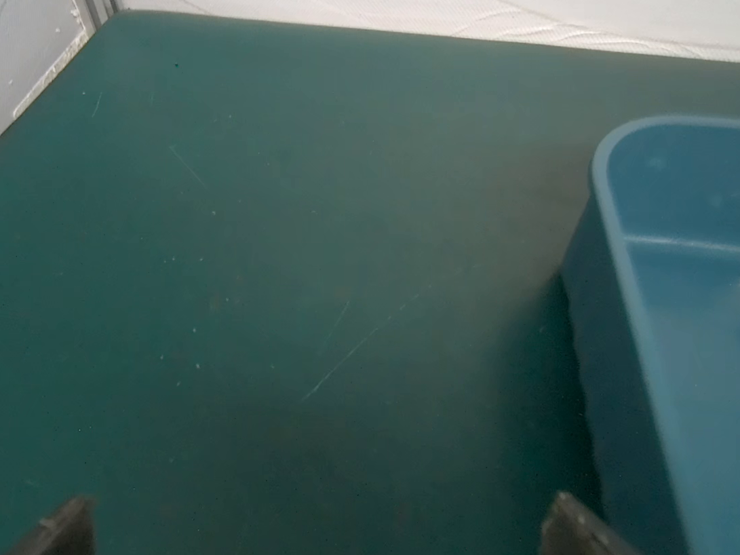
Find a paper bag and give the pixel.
I can't find the paper bag in this picture.

Point to a blue bin.
(617, 381)

